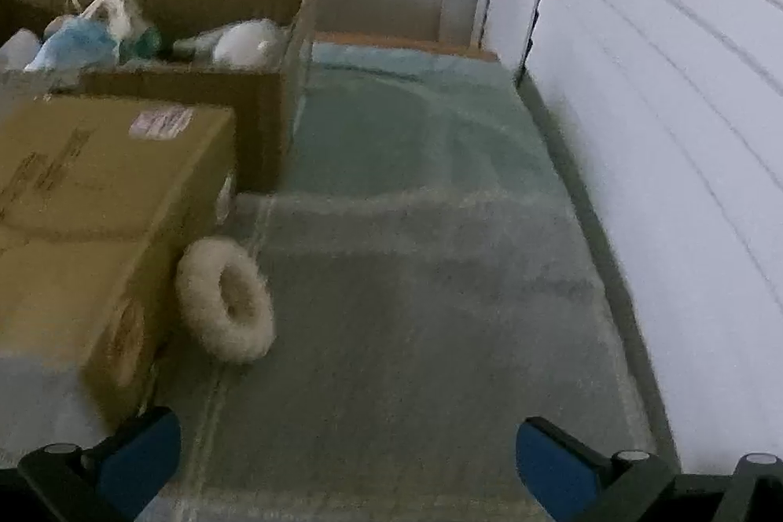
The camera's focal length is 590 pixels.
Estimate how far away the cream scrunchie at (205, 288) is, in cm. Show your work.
True size ≈ 4.2 cm
Edges: (203, 239), (244, 362)
Apparent size = √((244 − 203)² + (362 − 239)²) = 130 px
Depth = focal length × true size ÷ apparent size = 590 × 4.2 ÷ 130 = 19.1 cm
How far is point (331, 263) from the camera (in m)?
0.232
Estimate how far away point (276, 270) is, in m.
0.229
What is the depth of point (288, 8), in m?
0.323
